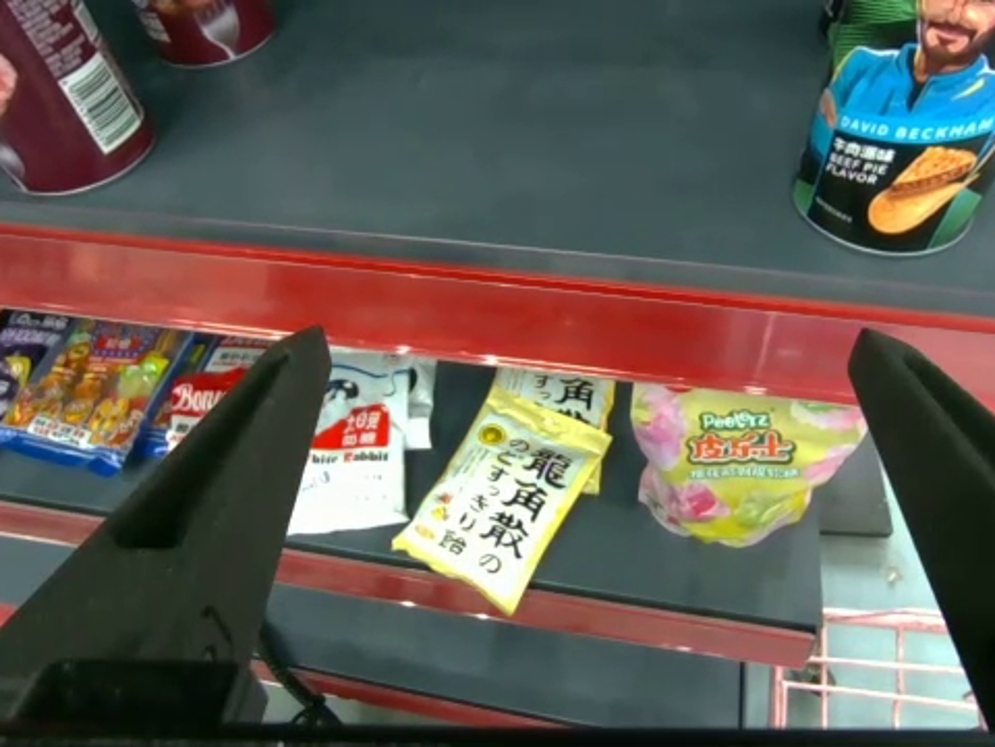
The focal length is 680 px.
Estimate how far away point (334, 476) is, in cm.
67.1
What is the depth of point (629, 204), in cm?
27.2
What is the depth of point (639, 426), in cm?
55.1
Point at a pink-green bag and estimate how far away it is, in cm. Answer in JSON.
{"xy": [745, 449], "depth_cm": 53.3}
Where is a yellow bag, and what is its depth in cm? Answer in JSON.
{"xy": [504, 488], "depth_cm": 66.0}
